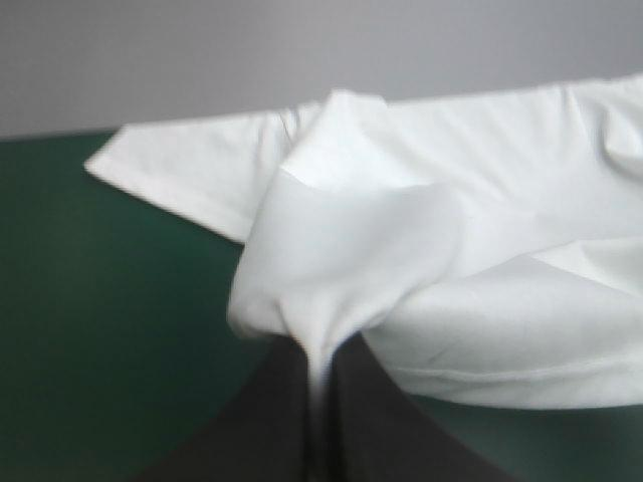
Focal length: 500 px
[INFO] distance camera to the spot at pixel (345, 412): 7.6cm.
